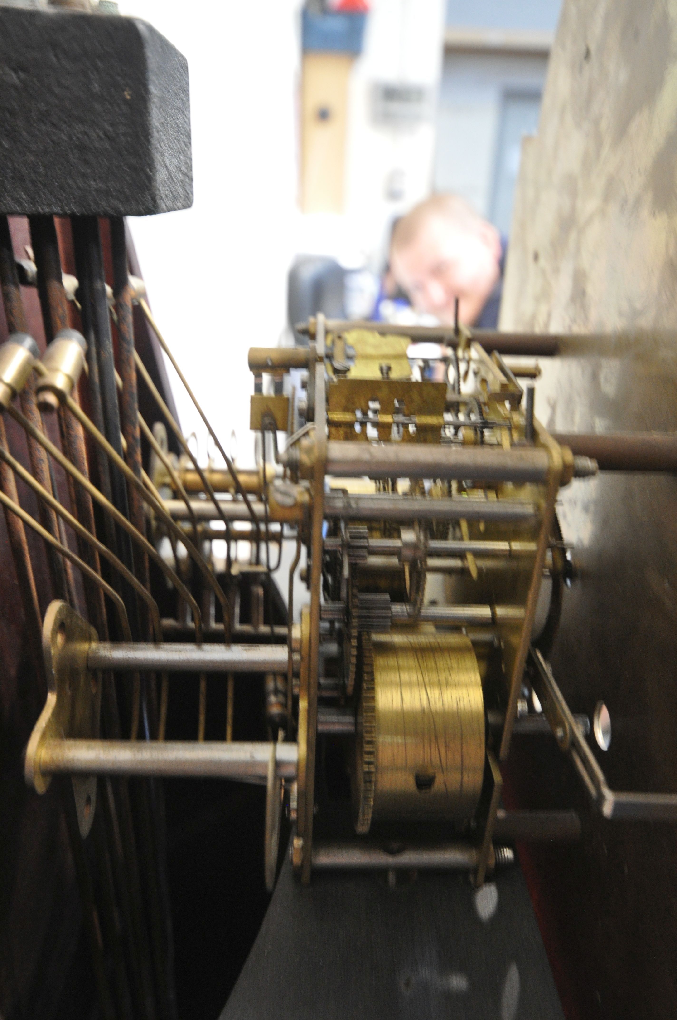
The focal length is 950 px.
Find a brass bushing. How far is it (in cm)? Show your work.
Position in the image: (60, 368)
Endpoints: (44, 410), (75, 330)
Span in pixels = sqrt((75 - 44)^2 + (410 - 330)^2) = 86 px
True span ≈ 2.7 cm
Distance from the camera = focal length * true span / span in pixels = 950 * 2.7 / 86 = 29.8 cm
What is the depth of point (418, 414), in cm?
35.5
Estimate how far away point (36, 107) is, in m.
0.294
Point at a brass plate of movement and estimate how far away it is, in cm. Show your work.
Position in the image: (67, 702)
Endpoints: (63, 602), (84, 836)
Span in pixels = sqrt((84 - 63)^2 + (836 - 602)^2) = 235 px
True span ≈ 8.1 cm
Distance from the camera = focal length * true span / span in pixels = 950 * 8.1 / 235 = 32.7 cm
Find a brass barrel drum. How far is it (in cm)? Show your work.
Position in the image: (418, 728)
Endpoints: (412, 818), (424, 635)
Span in pixels = sqrt((424 - 412)^2 + (818 - 635)^2) = 183 px
True span ≈ 6.4 cm
Distance from the camera = focal length * true span / span in pixels = 950 * 6.4 / 183 = 33.2 cm
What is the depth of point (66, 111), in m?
0.297
